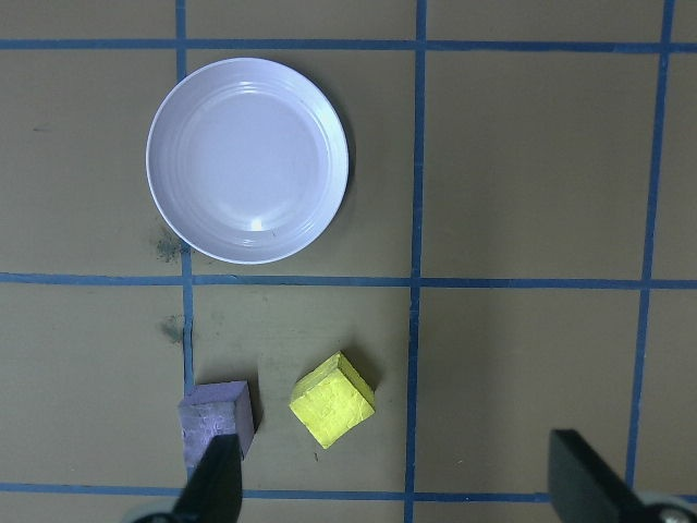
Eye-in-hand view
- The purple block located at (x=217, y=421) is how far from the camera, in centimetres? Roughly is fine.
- ~49 centimetres
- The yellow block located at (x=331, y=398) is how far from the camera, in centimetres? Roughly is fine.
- ~48 centimetres
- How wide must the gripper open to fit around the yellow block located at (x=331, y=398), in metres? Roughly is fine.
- ~0.07 metres
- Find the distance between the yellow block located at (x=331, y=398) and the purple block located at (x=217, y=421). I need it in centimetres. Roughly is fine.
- ~11 centimetres
